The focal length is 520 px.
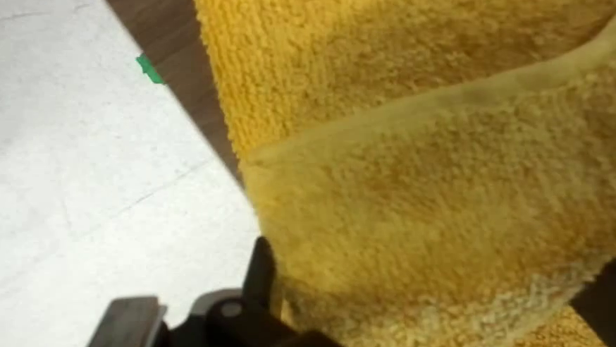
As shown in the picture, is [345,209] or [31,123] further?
[31,123]

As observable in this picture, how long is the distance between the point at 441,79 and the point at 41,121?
0.936 meters

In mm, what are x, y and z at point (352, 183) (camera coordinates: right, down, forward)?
(12, 3, 140)

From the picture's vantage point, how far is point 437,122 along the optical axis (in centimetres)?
13.6

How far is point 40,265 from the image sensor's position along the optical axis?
107.6 centimetres

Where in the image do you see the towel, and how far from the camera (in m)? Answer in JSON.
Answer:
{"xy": [447, 178], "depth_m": 0.135}

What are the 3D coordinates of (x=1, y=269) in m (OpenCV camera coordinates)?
(-0.624, 0.196, 1.102)

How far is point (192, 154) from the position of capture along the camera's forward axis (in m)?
0.896

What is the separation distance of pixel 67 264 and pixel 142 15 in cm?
101.9

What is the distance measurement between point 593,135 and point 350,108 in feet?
0.211

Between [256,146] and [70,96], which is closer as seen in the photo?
[256,146]

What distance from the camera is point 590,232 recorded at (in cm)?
12.9

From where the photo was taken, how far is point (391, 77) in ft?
0.462

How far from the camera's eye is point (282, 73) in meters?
0.144

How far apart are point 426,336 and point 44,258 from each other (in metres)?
1.094

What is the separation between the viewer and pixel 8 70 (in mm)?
907

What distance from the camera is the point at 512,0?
0.437 ft
